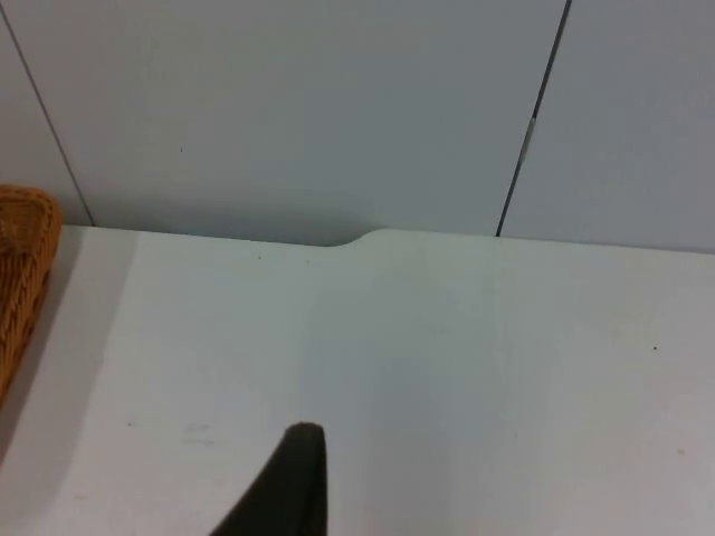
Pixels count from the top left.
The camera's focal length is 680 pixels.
**Question:** What depth would a depth sensor at the camera report for the spot at [493, 145]? Use a full sentence.
**Answer:** The z-distance from the camera to the spot at [493, 145] is 55.8 centimeters.

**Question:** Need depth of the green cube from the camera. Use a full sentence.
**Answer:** I can't spot any green cube.

**Question:** Camera distance of the basket? Use a full sentence.
**Answer:** The distance between the lens and the basket is 54.5 centimeters.

